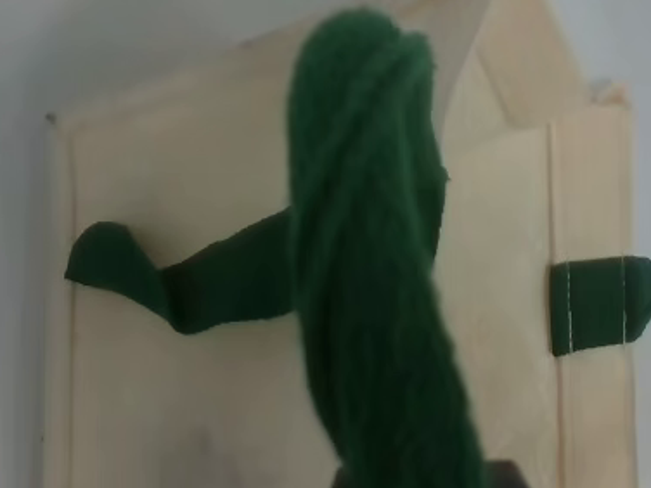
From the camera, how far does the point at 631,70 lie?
45.6cm

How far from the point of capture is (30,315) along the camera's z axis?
1.460 feet

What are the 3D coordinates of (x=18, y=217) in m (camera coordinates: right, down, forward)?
(-0.130, -0.011, 0.458)

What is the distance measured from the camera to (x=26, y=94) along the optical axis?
1.564ft

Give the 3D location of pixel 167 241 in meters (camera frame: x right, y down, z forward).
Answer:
(-0.061, -0.001, 0.414)

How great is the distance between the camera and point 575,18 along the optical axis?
0.465 meters

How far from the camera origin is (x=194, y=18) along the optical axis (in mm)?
485

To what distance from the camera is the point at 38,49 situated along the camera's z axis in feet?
1.586

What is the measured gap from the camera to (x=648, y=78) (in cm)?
45.6

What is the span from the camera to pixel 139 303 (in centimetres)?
40.9

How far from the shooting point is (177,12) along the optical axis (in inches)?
19.16

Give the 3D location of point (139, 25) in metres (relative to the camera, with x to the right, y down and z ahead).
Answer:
(-0.083, -0.098, 0.485)
